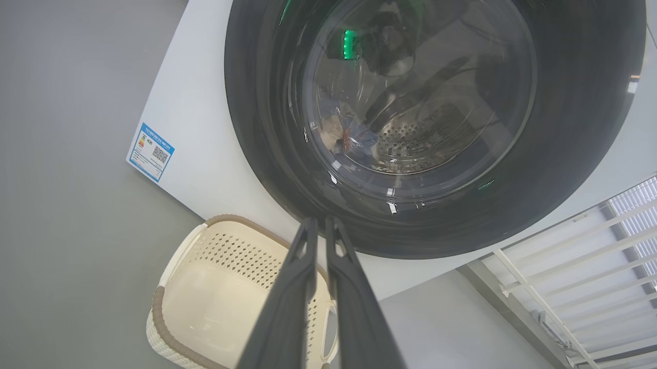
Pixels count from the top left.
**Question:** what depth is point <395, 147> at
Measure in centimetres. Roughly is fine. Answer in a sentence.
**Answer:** The depth of point <395, 147> is 38 centimetres.

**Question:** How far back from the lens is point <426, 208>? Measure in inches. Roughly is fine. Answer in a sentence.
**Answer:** The estimated depth of point <426, 208> from the camera is 16 inches.

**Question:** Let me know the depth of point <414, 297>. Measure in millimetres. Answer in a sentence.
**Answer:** Point <414, 297> sits 1018 millimetres from the camera.

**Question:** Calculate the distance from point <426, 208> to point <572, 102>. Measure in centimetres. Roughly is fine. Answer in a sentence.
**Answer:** As the crow flies, point <426, 208> to point <572, 102> is 22 centimetres.

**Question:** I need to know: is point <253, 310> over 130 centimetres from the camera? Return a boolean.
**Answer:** false

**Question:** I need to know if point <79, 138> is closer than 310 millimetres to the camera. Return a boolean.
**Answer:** false

